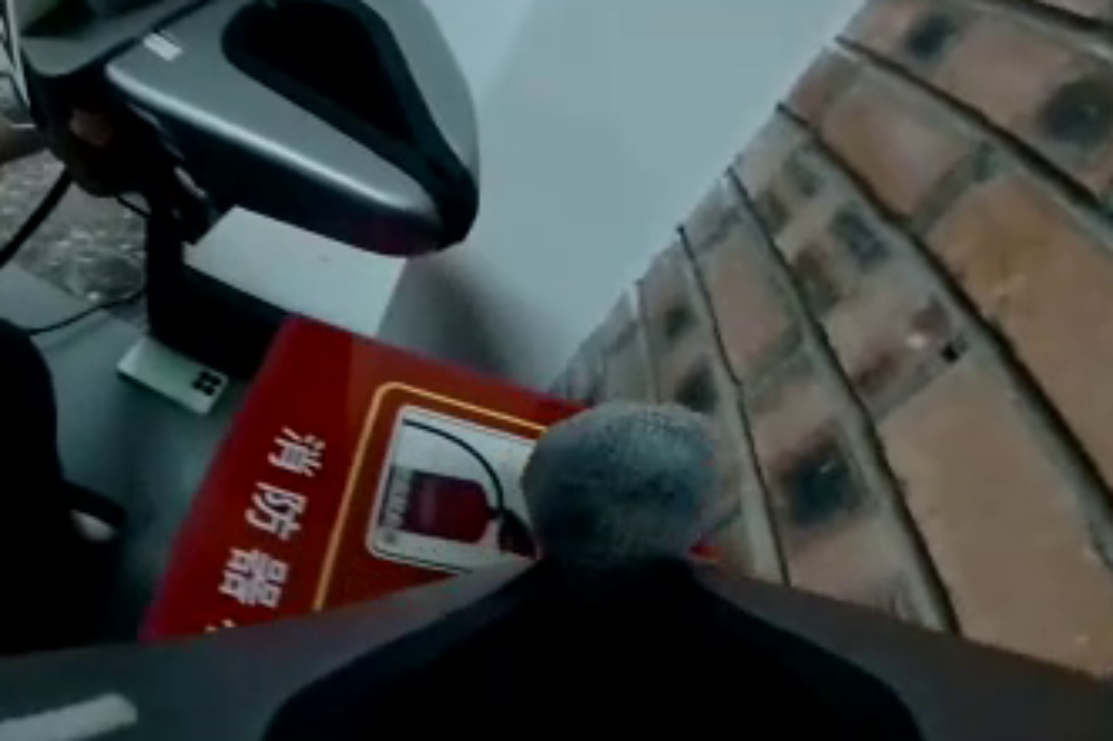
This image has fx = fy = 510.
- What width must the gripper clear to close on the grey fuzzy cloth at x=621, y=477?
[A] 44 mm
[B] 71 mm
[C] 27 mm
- A
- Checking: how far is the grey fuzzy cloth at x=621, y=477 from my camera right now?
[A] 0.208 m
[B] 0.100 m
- B
